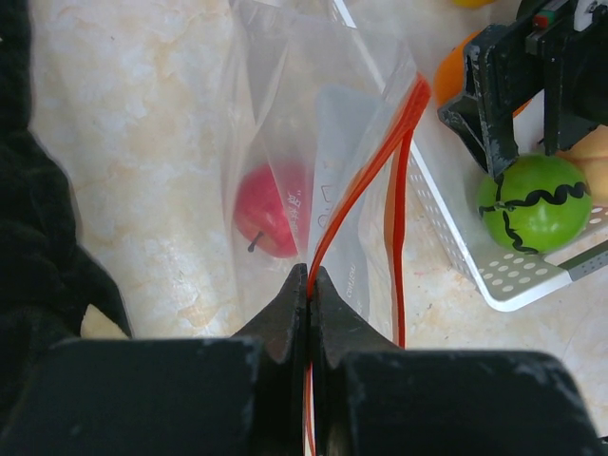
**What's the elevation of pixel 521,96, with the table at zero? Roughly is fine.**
about 14 centimetres

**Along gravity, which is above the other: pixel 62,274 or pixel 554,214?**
pixel 554,214

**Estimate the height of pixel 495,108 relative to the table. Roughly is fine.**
about 14 centimetres

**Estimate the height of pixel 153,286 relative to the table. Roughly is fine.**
about 0 centimetres

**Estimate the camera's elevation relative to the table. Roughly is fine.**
about 36 centimetres

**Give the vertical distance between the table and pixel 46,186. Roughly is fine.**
about 3 centimetres

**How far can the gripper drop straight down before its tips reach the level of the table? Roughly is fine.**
about 21 centimetres

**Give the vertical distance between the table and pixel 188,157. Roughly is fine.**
about 0 centimetres

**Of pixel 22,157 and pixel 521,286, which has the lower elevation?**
pixel 22,157

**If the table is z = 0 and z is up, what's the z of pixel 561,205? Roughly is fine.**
about 8 centimetres

